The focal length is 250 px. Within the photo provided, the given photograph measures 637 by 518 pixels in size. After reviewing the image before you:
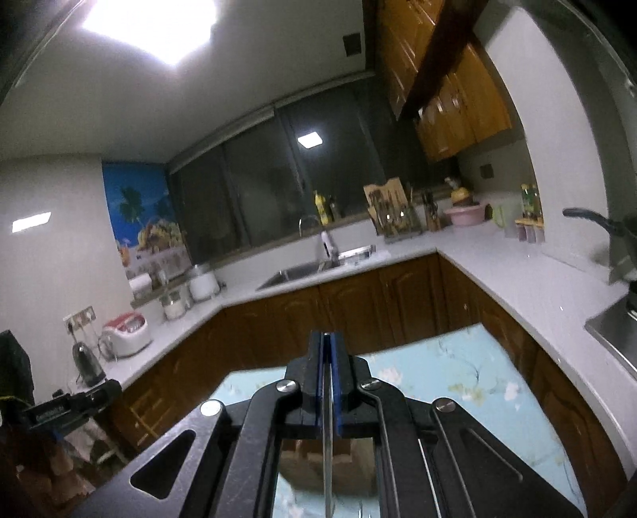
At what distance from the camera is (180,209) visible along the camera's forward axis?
2.210m

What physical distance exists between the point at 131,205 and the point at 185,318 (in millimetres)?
1172

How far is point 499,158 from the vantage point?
1064 mm

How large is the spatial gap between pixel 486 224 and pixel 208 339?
75.86 inches

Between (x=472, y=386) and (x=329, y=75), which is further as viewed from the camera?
(x=329, y=75)

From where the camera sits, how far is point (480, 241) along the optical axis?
3.462 ft

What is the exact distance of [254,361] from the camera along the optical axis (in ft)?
5.479

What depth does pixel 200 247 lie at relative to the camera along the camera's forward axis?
230.1cm

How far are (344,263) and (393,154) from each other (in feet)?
3.406

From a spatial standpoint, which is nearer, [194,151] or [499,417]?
[499,417]

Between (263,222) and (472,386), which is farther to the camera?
(263,222)

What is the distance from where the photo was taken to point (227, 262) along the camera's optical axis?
7.033ft

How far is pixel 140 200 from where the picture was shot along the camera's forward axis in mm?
1717

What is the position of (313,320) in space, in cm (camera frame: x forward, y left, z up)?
(150.3, 6.5, -29.1)

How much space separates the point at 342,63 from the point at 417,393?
212.4cm

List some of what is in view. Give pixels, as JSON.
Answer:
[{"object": "slim metal utensil", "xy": [327, 458]}, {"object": "black pan", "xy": [607, 224]}]

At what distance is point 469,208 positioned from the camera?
137.8 cm

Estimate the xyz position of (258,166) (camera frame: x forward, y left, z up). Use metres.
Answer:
(2.022, 0.595, 0.960)
